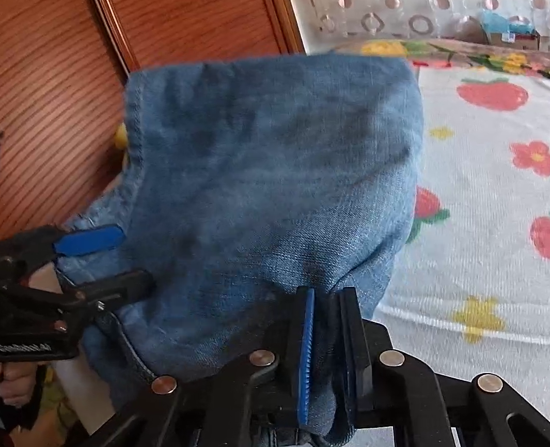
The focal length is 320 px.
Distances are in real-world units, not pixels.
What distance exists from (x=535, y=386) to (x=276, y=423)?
11.3cm

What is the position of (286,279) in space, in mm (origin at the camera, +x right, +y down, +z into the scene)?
(5, 24, 136)

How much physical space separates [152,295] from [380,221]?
0.430 feet

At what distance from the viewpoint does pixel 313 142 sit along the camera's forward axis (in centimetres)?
19.3

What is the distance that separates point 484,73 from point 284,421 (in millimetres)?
371

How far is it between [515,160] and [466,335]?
140 mm

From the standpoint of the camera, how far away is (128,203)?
236mm

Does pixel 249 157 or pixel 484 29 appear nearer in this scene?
pixel 249 157

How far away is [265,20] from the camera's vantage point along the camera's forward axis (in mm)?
1098

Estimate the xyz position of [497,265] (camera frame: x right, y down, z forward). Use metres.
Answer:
(0.114, 0.023, 0.135)

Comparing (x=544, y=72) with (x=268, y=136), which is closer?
(x=268, y=136)

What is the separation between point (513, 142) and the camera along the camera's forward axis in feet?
0.62

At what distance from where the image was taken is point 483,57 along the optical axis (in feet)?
3.20

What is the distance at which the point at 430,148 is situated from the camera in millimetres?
211

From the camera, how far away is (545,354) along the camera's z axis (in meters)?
0.10

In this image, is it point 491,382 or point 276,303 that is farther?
point 276,303

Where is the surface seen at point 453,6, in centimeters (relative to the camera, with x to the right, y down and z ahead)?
(100.6, -130.4, 134.8)

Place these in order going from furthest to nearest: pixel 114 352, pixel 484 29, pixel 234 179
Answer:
pixel 484 29
pixel 234 179
pixel 114 352

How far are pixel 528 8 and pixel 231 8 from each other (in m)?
1.65

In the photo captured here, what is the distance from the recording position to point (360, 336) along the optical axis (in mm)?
86

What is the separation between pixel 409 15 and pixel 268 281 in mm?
2097

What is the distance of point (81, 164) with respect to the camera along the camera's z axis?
71.9 centimetres

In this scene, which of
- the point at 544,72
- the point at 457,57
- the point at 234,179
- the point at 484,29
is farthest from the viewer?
the point at 484,29
